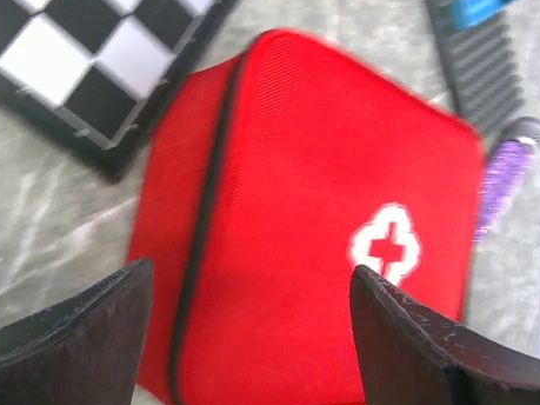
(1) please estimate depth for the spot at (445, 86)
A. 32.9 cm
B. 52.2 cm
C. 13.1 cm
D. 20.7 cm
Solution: B
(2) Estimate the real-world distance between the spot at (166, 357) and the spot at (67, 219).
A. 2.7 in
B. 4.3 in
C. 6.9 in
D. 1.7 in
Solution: B
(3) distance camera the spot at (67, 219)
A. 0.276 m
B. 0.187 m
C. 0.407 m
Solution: A
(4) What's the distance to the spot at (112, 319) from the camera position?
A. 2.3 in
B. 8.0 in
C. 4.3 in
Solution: C
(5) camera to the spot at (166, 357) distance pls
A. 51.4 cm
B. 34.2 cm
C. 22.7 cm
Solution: C
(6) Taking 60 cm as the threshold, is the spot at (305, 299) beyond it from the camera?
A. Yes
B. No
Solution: B
